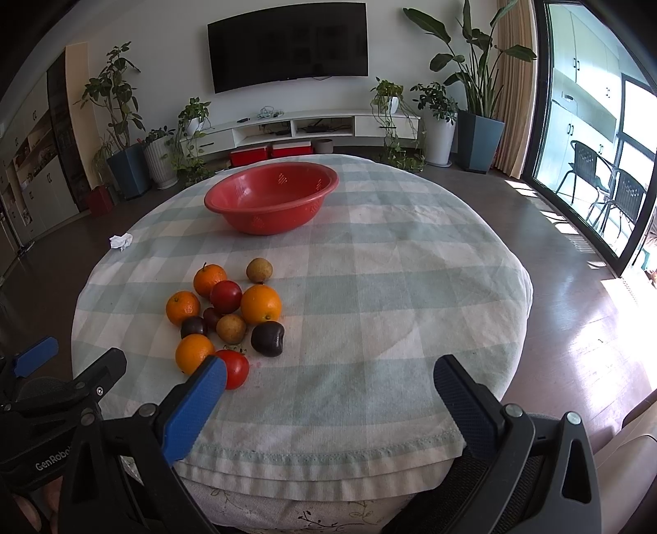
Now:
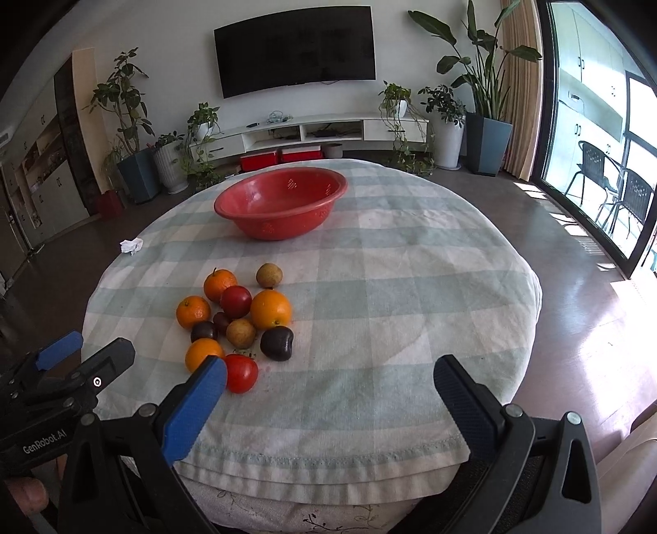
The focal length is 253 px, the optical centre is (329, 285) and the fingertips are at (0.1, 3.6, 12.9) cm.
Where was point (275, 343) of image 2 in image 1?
[266, 339]
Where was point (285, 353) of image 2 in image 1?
[276, 348]
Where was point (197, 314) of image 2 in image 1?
[187, 310]
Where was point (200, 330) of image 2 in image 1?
[190, 325]
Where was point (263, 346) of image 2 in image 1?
[254, 341]
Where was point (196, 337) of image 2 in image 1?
[186, 332]
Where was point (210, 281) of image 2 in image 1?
[199, 276]
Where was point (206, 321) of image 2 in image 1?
[196, 317]
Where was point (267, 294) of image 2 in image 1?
[257, 289]
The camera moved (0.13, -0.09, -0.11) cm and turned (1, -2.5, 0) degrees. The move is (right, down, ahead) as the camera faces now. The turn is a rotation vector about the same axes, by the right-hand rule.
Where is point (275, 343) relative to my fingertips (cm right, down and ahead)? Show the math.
In image 1: (266, 339)
Lens distortion: small
Corrected for the turn = (266, 339) rotated by (-1, 2.5, 0) degrees = (277, 343)
Parallax in x = 277 - 275 = 2 px, too small to triangulate
Depth ~ 19.5 cm
Right of the camera ~ -4.3 cm
Down from the camera ~ 4.7 cm
From the fingertips = (right, down, depth) - fingertips = (-4.3, 4.7, 19.5) - (0.1, 3.6, 12.9) = (-4.4, 1.1, 6.6) cm
Would the fingertips close on that exact spot? no
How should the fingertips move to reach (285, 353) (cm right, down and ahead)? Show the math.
In image 1: (276, 348)
Lens distortion: small
Corrected for the turn = (276, 348) rotated by (-1, 2.5, 0) degrees = (287, 352)
Parallax in x = 287 - 285 = 2 px, too small to triangulate
Depth ~ 19.6 cm
Right of the camera ~ -3.5 cm
Down from the camera ~ 5.5 cm
From the fingertips = (right, down, depth) - fingertips = (-3.5, 5.5, 19.6) - (0.1, 3.6, 12.9) = (-3.6, 1.9, 6.7) cm
Would the fingertips close on that exact spot? no
